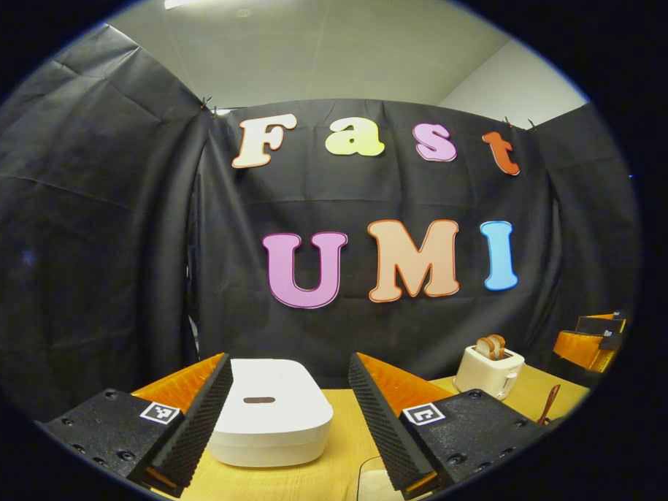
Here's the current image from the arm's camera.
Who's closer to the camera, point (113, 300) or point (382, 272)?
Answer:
point (113, 300)
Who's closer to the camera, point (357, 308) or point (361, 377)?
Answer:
point (361, 377)
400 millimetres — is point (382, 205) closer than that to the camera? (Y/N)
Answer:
N
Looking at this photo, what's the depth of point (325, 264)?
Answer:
767 millimetres
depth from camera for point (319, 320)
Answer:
755 millimetres
